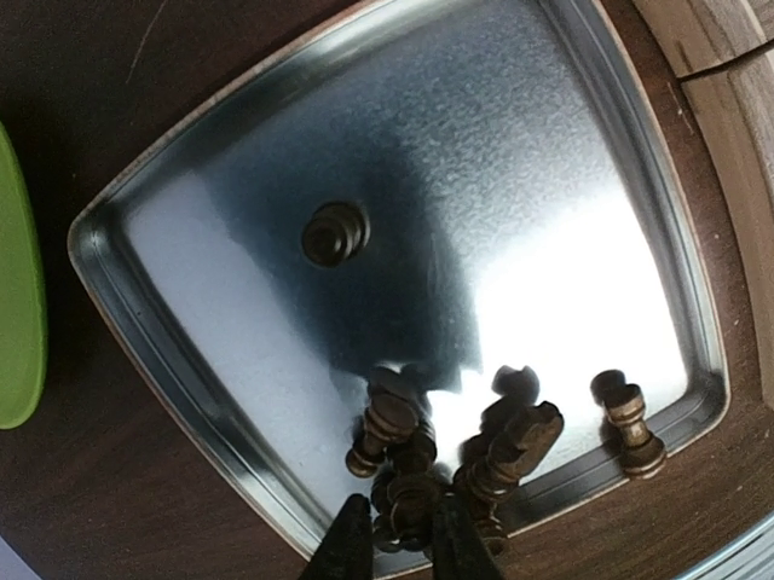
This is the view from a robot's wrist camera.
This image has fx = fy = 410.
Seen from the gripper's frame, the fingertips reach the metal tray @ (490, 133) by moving 0.9 inches right, 3.4 inches up and 1.9 inches forward.
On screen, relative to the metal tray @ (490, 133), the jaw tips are lower.
